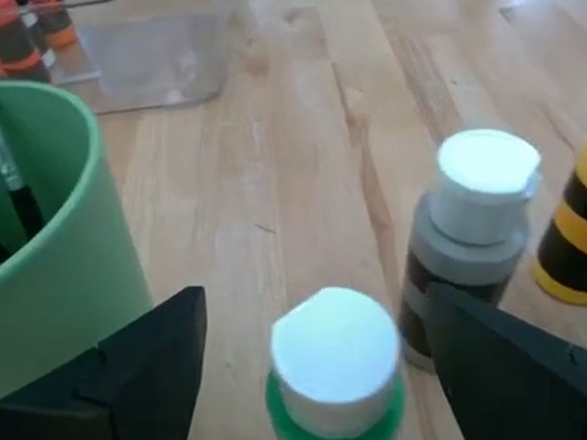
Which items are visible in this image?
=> A green cup, several bottles, a clear plastic tray and black gripper fingers are visible on or above a wooden table.
More than 10 centimeters between the camera and point [526, 259]? Write 1 for yes and 0 for no.
=> 1
i need the depth for the green-banded bottle at [338, 364]
=> 10.5 centimeters
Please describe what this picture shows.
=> The picture shows a black two-fingered gripper positioned around a white-capped green bottle on a wooden table, with a green cup and other bottles nearby.
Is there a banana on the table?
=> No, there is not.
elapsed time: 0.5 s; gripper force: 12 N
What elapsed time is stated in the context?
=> 0.5 s
